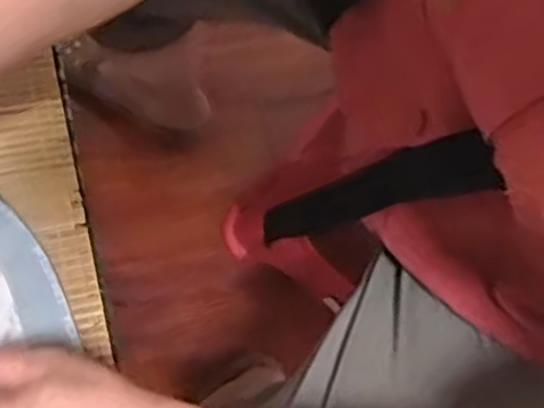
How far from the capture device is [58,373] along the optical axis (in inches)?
16.33

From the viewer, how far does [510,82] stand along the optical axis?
0.32 metres

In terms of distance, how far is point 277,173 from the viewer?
34.06 inches

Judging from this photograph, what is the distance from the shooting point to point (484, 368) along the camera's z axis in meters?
0.49

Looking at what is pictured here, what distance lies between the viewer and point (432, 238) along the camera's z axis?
0.49 meters

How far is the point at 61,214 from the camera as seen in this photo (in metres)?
0.55
